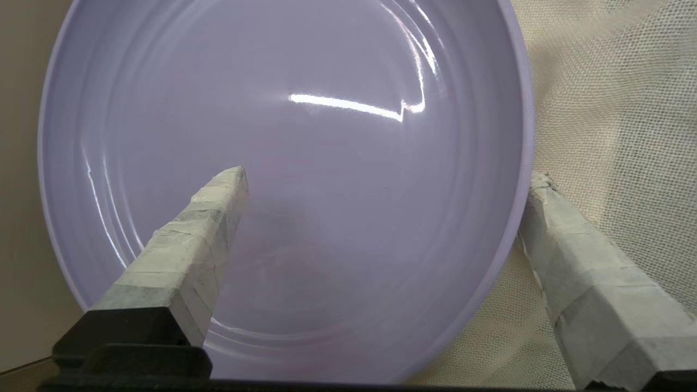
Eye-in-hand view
farther from camera (the point at (260, 250) vs the point at (36, 206))	the point at (36, 206)
farther from camera (the point at (458, 202) vs the plate at (283, 136))	the plate at (283, 136)
farther from camera (the point at (381, 274) vs the point at (185, 46))	the point at (185, 46)
range to the point at (247, 267)	14.1 cm
Distance (the point at (247, 267), the plate at (283, 136))	5.4 cm
distance camera to the point at (310, 66)	14.1 cm
